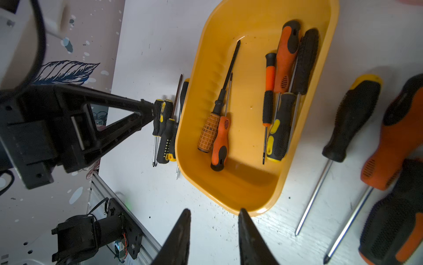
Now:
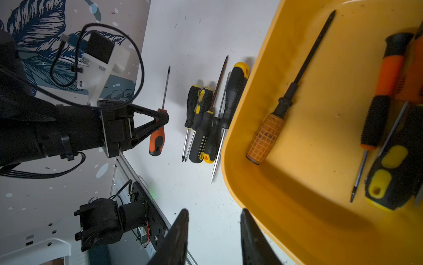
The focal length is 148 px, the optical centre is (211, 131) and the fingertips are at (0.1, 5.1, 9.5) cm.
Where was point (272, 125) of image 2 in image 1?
[211, 120]
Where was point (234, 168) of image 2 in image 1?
[188, 159]
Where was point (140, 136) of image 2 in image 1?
[113, 138]
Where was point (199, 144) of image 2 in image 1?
[164, 147]
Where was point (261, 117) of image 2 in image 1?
[205, 116]
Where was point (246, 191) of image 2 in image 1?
[200, 175]
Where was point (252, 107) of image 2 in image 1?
[197, 109]
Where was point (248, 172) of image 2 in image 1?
[200, 160]
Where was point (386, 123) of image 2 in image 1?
[273, 108]
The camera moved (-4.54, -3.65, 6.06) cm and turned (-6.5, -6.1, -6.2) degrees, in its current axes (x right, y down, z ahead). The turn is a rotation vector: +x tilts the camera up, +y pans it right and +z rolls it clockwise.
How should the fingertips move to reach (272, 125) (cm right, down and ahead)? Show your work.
Same point in image 1: (211, 120)
Lens distortion: small
With the camera's turn undone = (211, 120) rotated by (6.5, 6.1, 6.2) degrees = (229, 104)
Disparity in x = 229 - 272 = -43 px
Pixels from centre = 229 - 211 = 18 px
Depth = (focal length · move right - pixels from centre · move ahead) / disparity = (148 · (-4.54) - 18 · 6.06) / (-43) = (-671.92 - 109.08) / (-43) = -781 / (-43) = 18.2 cm
Right of the camera = (x - centre x) · depth / focal length = (272 - 211) · 18.2 / 148 = 7.5 cm
Down from the camera = (y - centre y) · depth / focal length = (125 - 131) · 18.2 / 148 = -0.7 cm
Offset = (right, down, depth) - fingertips = (7.5, -0.7, 18.2) - (0.1, 5.1, 9.5) = (7.4, -5.8, 8.7) cm
Would the fingertips close on that exact spot? no
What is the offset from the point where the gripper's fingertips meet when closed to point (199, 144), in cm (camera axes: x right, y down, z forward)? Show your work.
Same point in image 1: (164, 147)
Lens distortion: small
With the camera's turn undone = (164, 147) rotated by (6.5, 6.1, 6.2) degrees = (180, 126)
Disparity in x = 180 - 199 = -19 px
Pixels from centre = 180 - 211 = -31 px
Depth = (focal length · move right - pixels from centre · move ahead) / disparity = (148 · (-4.54) - (-31) · 6.06) / (-19) = (-671.92 - (-187.86)) / (-19) = -484.06 / (-19) = 25.5 cm
Right of the camera ≈ -2.0 cm
Down from the camera ≈ 2.1 cm
Offset = (right, down, depth) - fingertips = (-2.0, 2.1, 25.5) - (0.1, 5.1, 9.5) = (-2.1, -3.0, 16.0) cm
Would the fingertips close on that exact spot? no
